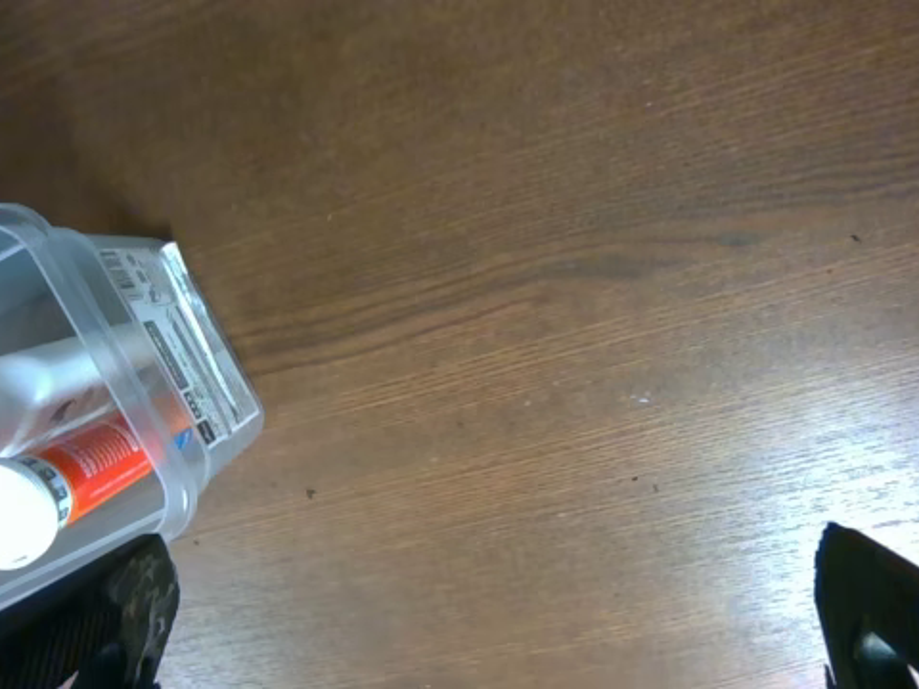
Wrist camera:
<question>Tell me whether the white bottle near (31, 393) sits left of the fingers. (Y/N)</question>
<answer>Y.</answer>
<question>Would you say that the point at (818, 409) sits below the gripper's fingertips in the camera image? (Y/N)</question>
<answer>N.</answer>
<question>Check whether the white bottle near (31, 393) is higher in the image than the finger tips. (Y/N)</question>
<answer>Y.</answer>
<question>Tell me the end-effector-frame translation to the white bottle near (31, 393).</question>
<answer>Left: 0.158 meters, down: 0.037 meters and forward: 0.120 meters.</answer>
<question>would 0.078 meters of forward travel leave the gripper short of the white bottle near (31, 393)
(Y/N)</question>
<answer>Y.</answer>
